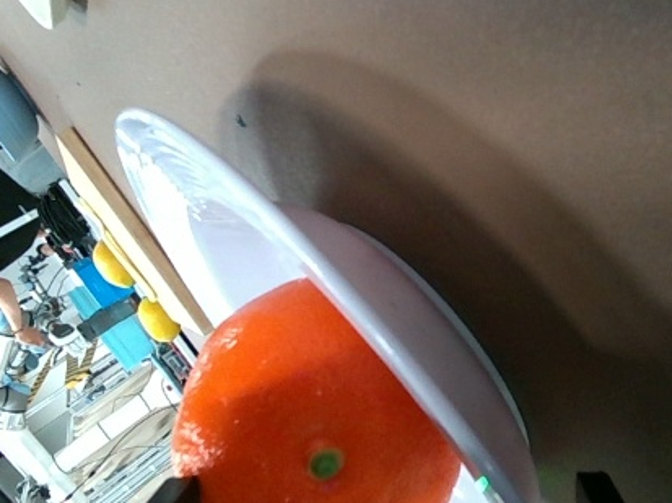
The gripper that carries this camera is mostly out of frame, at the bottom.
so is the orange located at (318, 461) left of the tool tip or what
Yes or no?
yes

